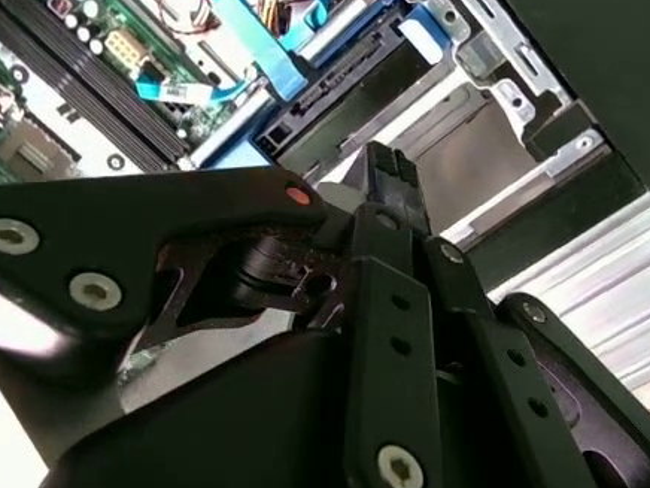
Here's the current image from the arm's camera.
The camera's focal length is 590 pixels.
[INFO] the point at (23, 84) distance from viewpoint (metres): 0.356
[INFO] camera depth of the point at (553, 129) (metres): 0.182
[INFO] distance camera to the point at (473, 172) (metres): 0.279
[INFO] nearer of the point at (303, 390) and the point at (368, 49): point at (303, 390)
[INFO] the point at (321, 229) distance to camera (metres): 0.118
